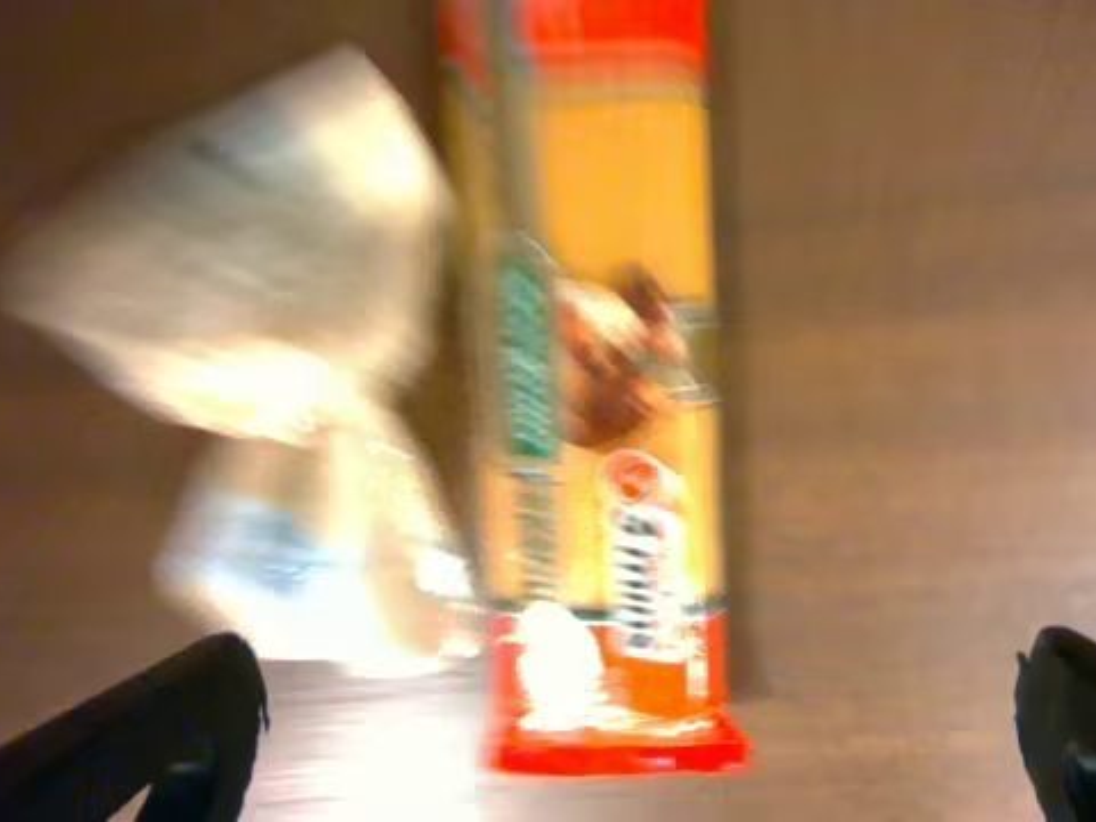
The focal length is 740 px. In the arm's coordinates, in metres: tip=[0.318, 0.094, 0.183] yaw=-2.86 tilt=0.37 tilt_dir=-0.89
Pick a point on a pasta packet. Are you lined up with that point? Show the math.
Pasta packet: at (601, 391)
Spot straight below the gripper: (728, 444)
Error right in the image ≈ -0.042 m
Error up in the image ≈ 0.021 m
Image right, in the arm's axes = (cos(yaw), sin(yaw)) = (cos(-2.86), sin(-2.86)) = (-0.961, -0.278)
Image up, in the arm's axes = (-sin(yaw), cos(yaw)) = (0.278, -0.961)
Move = error right · image right + error up · image up = -0.042 · (-0.961, -0.278) + 0.021 · (0.278, -0.961) = (0.046, -0.009) m
New position = tip + move = (0.318, 0.094) + (0.046, -0.009) = (0.364, 0.085) m
Length of the move = √(0.046² + (-0.009)²) = 0.047 m
Lined up (within 0.02 m)? 0.047 ≥ 0.02, so no
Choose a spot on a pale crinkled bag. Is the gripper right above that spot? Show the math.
Pale crinkled bag: at (247, 297)
Spot straight below the gripper: (728, 444)
Error right in the image ≈ -0.168 m
Error up in the image ≈ 0.052 m
Image right, in the arm's axes = (cos(yaw), sin(yaw)) = (cos(-2.86), sin(-2.86)) = (-0.961, -0.278)
Image up, in the arm's axes = (-sin(yaw), cos(yaw)) = (0.278, -0.961)
Move = error right · image right + error up · image up = -0.168 · (-0.961, -0.278) + 0.052 · (0.278, -0.961) = (0.176, -0.003) m
New position = tip + move = (0.318, 0.094) + (0.176, -0.003) = (0.494, 0.091) m
Length of the move = √(0.176² + (-0.003)²) = 0.176 m
Lined up (within 0.02 m)? 0.176 ≥ 0.02, so no
